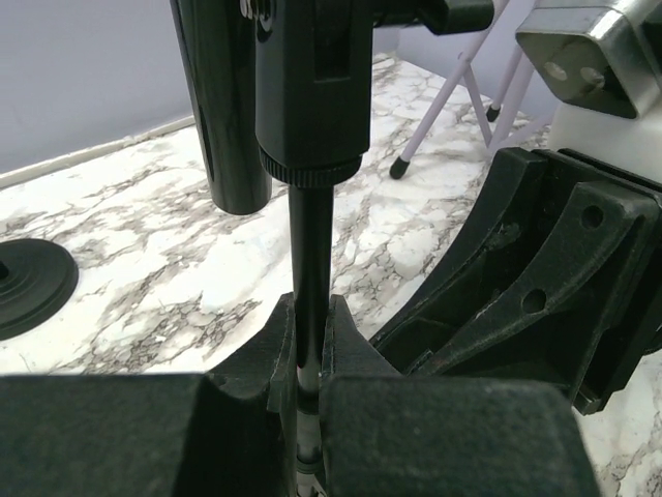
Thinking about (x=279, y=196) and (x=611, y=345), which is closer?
(x=611, y=345)

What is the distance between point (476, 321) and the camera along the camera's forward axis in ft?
0.500

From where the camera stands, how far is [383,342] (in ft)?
0.589

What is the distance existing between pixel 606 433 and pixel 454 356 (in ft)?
0.816

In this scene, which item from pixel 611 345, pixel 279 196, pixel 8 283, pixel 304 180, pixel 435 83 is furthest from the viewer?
pixel 435 83

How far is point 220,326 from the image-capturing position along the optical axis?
0.358 meters

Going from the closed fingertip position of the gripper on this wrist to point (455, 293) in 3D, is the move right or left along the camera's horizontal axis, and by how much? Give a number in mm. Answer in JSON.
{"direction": "right", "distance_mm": 60}

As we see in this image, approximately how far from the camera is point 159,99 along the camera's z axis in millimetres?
579

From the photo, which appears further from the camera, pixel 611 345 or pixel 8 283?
pixel 8 283

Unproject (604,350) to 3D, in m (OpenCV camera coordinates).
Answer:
(0.104, 0.037, 0.155)

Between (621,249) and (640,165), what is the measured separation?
0.035 meters

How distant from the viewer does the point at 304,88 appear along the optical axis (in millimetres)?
80

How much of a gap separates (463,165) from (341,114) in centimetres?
50.9

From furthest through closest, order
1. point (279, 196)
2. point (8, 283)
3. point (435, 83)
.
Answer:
point (435, 83), point (279, 196), point (8, 283)

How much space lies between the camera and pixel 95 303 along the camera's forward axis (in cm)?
36.8

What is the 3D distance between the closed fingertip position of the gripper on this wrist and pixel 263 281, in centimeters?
25.5

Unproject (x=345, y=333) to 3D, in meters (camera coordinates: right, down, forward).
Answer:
(0.003, 0.021, 0.104)

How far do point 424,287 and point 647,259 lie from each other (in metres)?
0.081

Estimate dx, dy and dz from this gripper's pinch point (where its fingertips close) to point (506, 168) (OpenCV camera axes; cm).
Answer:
(7.8, -5.4, 1.8)

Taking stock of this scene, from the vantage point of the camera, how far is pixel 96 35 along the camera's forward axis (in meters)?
0.480

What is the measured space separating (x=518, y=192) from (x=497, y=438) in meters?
0.150

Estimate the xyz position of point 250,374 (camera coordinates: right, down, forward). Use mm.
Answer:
(-16, 23, 78)

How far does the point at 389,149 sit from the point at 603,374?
455 mm

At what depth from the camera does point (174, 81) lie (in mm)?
578

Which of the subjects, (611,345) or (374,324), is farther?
(374,324)

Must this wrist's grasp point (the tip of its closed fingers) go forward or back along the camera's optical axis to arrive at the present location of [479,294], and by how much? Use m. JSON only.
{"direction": "forward", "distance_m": 0.032}

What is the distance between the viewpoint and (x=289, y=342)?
9.9 centimetres
